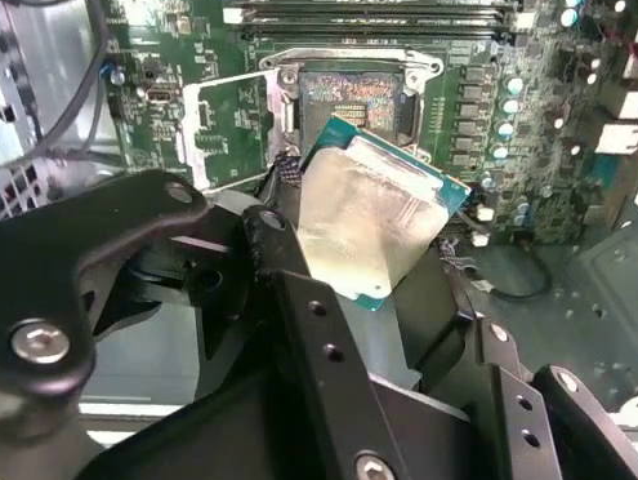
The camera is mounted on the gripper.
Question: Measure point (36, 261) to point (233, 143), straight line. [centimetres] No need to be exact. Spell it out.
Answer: Twenty-six centimetres

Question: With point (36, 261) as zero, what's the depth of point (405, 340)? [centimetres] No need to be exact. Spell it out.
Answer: Seven centimetres

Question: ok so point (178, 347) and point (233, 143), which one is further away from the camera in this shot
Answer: Point (233, 143)

